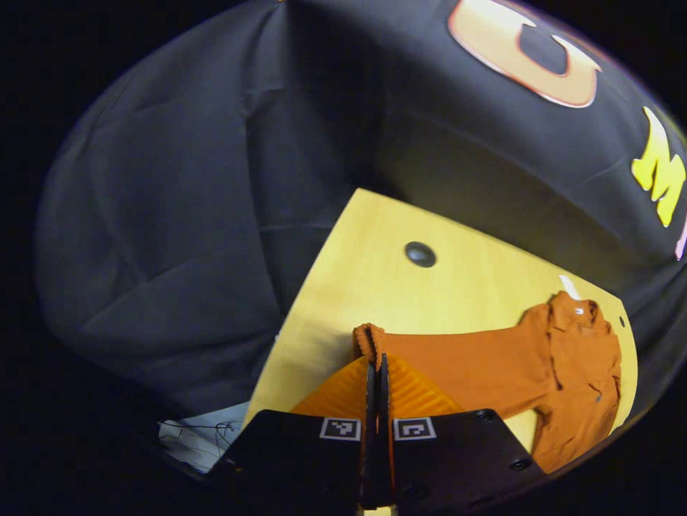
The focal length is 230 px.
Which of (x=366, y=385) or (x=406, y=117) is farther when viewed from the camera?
(x=406, y=117)

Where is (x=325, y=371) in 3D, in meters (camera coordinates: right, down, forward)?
(-0.020, 0.114, 0.181)

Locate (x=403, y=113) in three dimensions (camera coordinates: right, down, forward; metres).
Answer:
(0.075, -0.240, 0.263)

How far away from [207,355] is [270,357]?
1.636ft

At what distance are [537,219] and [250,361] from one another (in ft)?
2.803

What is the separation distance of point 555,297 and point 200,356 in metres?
0.854

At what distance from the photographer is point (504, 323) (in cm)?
25.1

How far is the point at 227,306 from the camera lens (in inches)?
18.98

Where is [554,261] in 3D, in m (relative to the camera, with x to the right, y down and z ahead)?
(0.501, 0.006, 0.375)

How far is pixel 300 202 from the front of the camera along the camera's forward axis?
1.442ft

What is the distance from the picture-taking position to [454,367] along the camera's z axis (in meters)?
0.202

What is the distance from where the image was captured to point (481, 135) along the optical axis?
0.247 meters

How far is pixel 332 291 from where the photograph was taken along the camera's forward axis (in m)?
0.250

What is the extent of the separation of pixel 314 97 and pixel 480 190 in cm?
32.6

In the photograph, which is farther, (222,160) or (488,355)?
(222,160)

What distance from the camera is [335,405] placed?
8.1cm

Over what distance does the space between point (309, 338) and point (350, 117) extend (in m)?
0.345

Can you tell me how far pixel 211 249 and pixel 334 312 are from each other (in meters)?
0.295

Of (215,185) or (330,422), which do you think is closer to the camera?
(330,422)

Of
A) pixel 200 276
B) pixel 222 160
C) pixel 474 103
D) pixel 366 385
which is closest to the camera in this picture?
pixel 366 385

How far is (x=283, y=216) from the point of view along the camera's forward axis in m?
0.454

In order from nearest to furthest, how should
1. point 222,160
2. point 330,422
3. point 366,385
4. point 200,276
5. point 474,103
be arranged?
point 330,422 → point 366,385 → point 474,103 → point 222,160 → point 200,276

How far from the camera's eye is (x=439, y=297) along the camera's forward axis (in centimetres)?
27.0
